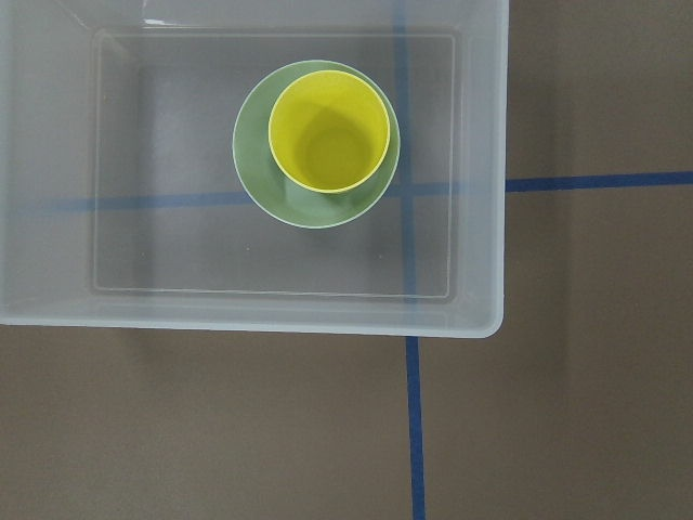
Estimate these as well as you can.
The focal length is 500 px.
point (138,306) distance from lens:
38 centimeters.
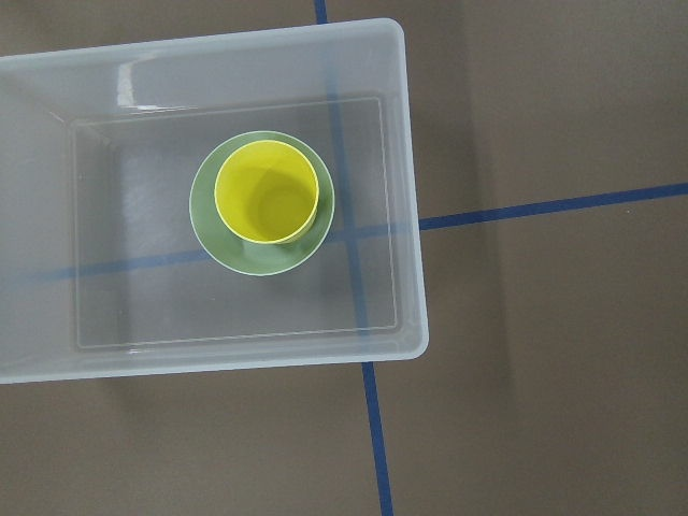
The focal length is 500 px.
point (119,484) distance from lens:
44 centimeters.
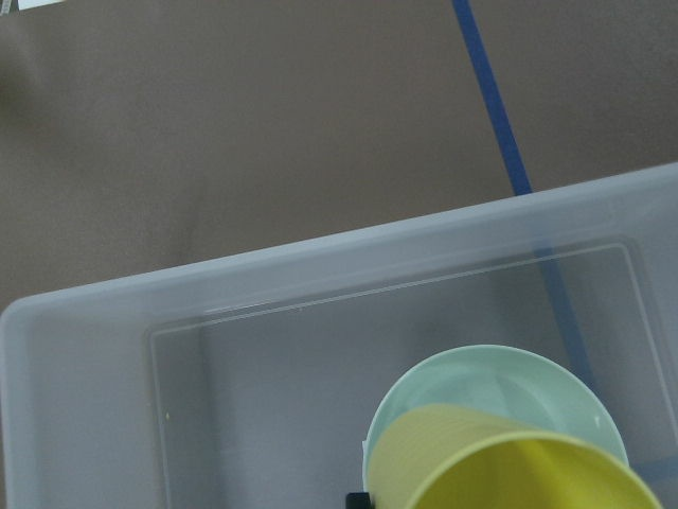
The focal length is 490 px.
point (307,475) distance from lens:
28 centimeters.
